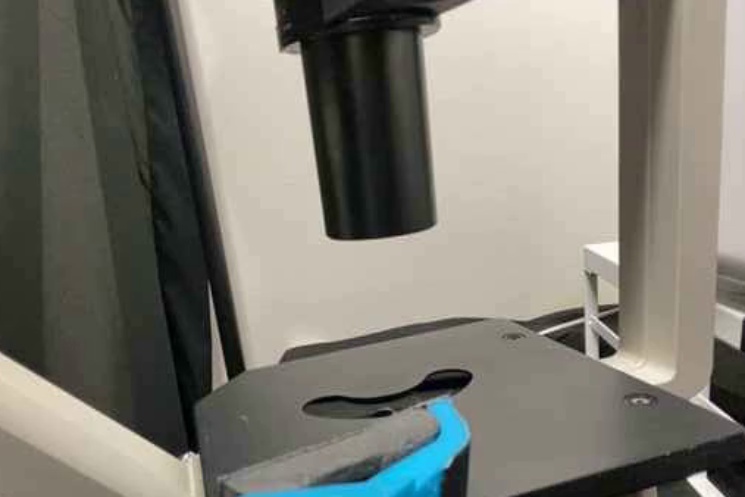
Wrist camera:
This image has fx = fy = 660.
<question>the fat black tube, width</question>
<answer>4.2 cm</answer>
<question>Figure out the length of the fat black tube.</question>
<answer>7.2 cm</answer>
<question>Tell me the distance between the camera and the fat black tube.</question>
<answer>23.3 cm</answer>
